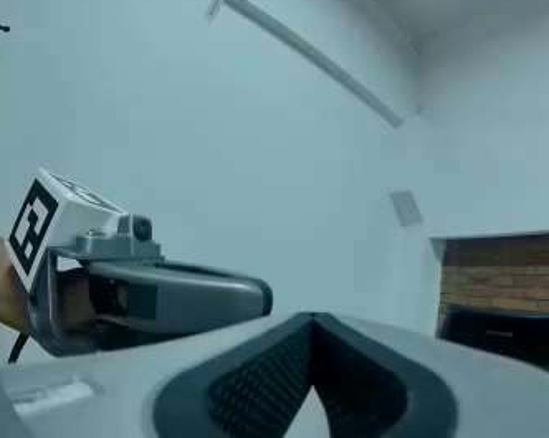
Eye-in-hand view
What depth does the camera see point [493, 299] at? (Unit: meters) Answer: 1.064 m.
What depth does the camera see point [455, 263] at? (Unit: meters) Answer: 1.331 m.
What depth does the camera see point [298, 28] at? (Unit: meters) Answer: 1.138 m.
